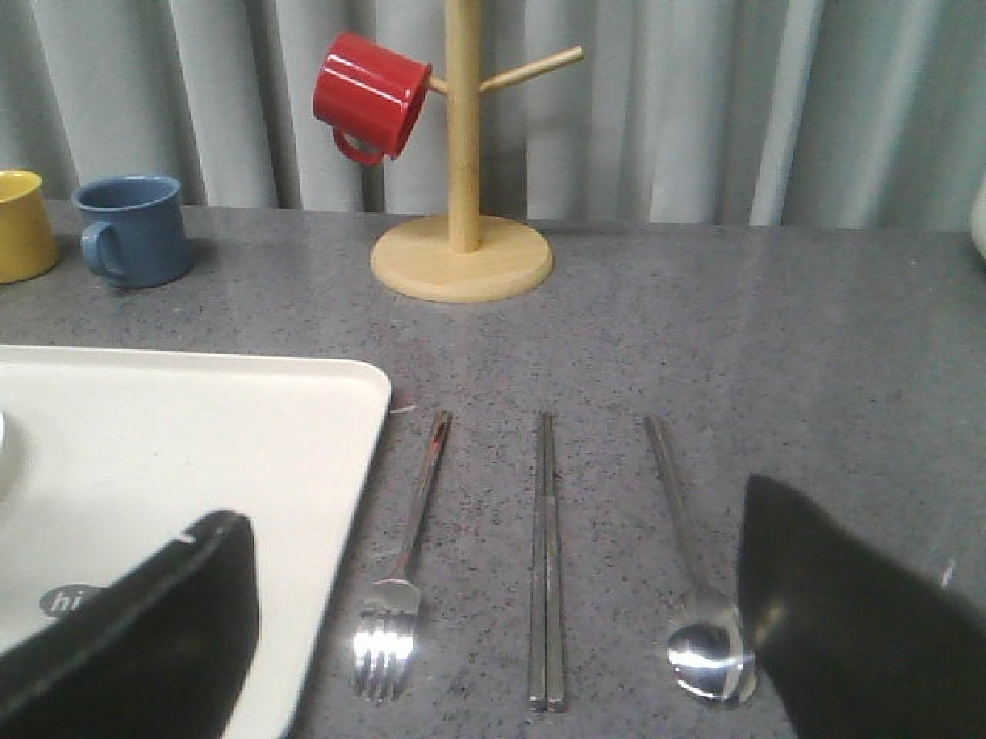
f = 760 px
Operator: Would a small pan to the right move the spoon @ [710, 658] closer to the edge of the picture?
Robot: no
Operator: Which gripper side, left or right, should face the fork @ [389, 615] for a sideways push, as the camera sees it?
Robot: left
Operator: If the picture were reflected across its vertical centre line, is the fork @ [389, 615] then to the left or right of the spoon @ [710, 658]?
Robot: right
